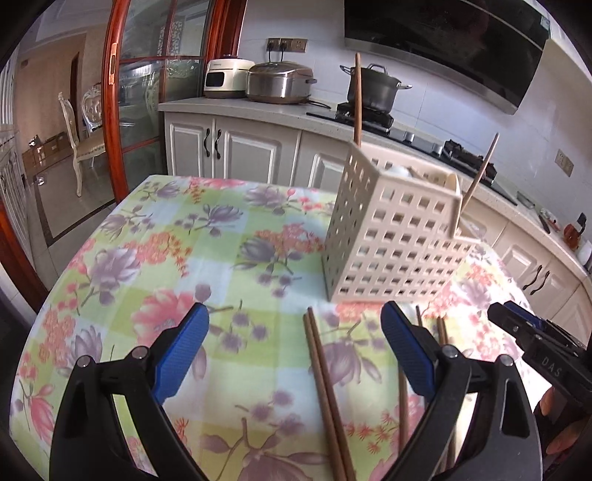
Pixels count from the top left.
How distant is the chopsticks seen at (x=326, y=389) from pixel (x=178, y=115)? Somewhere around 113.0cm.
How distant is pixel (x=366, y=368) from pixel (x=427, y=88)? Somewhere around 122.0cm.
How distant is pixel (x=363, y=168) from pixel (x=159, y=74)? Somewhere around 138.0cm.
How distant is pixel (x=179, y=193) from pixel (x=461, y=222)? Somewhere around 42.1cm.
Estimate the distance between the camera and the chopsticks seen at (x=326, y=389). Looks like 16.1cm.
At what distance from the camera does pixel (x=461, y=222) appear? Somewhere near 20.7cm.
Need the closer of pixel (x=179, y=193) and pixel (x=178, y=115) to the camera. Pixel (x=179, y=193) is nearer.
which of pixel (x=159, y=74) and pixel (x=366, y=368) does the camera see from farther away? That would be pixel (x=159, y=74).
